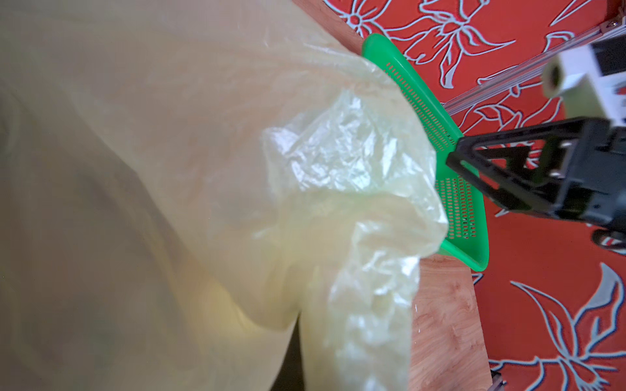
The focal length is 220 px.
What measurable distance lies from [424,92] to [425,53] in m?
0.24

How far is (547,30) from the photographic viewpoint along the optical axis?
0.50 meters

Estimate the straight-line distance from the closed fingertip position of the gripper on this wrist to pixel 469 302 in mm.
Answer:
606

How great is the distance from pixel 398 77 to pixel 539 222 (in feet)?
1.64

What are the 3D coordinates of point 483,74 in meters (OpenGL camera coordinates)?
(0.467, 0.300, -0.613)

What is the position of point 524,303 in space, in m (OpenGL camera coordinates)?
(0.500, -0.260, -0.528)

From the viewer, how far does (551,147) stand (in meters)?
0.19

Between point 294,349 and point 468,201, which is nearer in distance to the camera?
point 294,349

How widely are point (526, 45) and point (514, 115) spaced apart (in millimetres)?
159

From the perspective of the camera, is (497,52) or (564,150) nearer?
(564,150)

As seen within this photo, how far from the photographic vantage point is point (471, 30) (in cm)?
50.0

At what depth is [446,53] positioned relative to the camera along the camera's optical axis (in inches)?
21.91

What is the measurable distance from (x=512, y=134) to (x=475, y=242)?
263 millimetres

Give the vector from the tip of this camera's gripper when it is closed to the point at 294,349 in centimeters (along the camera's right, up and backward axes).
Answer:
(-0.7, 0.4, 2.7)

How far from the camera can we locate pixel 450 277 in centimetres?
49.5

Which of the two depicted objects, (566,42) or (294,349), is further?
(566,42)

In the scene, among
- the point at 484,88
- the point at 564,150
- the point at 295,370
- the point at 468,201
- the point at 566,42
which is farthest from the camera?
the point at 484,88

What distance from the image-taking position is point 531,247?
0.53 meters

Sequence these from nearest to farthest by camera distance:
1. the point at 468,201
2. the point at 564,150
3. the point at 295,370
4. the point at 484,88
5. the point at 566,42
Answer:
the point at 295,370 < the point at 564,150 < the point at 468,201 < the point at 566,42 < the point at 484,88

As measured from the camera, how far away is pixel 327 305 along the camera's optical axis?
8.5 cm

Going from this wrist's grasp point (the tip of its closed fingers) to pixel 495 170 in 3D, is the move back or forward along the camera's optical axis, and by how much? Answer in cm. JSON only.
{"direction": "forward", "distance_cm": 10.0}

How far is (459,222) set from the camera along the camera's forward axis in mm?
442

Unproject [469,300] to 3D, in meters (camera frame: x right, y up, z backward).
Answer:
(0.372, -0.254, -0.531)

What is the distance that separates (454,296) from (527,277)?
0.687 feet

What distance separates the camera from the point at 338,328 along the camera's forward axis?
0.08 metres

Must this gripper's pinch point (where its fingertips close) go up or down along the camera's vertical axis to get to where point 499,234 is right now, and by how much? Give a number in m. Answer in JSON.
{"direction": "down", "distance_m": 0.062}

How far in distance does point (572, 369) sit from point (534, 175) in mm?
568
